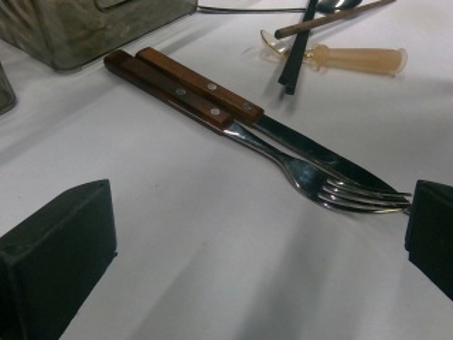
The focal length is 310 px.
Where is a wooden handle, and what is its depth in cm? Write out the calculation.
Position in the image: (174, 94)
Endpoints: (162, 101), (173, 81)
Span in the image = sqrt((173 - 162)^2 + (101 - 81)^2) = 23 px
Actual span: about 1.5 cm
Depth = focal length * actual span / span in the image = 310 * 1.5 / 23 = 20.2 cm
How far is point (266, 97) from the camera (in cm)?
21.9
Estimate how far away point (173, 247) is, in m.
0.139
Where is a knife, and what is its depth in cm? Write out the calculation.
Position in the image: (248, 112)
Endpoints: (140, 51), (390, 195)
Span in the image = sqrt((390 - 140)^2 + (195 - 51)^2) = 289 px
Actual span: about 18.5 cm
Depth = focal length * actual span / span in the image = 310 * 18.5 / 289 = 19.8 cm
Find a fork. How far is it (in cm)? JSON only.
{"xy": [312, 182], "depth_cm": 17.0}
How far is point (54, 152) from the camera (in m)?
0.162
